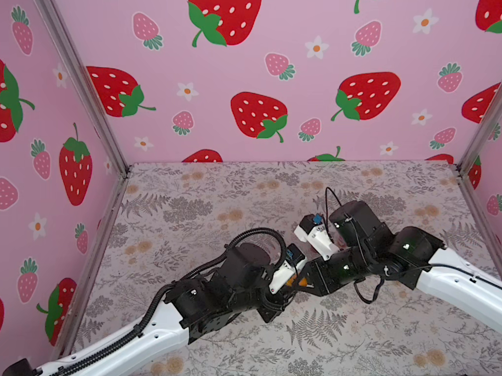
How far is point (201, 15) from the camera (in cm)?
89.0
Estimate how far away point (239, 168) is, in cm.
123.8
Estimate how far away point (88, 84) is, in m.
1.005
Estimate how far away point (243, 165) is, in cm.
125.1
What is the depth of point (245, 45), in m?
0.947
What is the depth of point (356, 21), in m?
0.902
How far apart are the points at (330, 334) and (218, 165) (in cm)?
67.4
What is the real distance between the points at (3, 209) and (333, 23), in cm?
86.2
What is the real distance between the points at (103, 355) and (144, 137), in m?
0.859
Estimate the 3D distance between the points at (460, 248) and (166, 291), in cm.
85.3
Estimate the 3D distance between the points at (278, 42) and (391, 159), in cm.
57.4
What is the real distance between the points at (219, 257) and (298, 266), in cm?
15.4
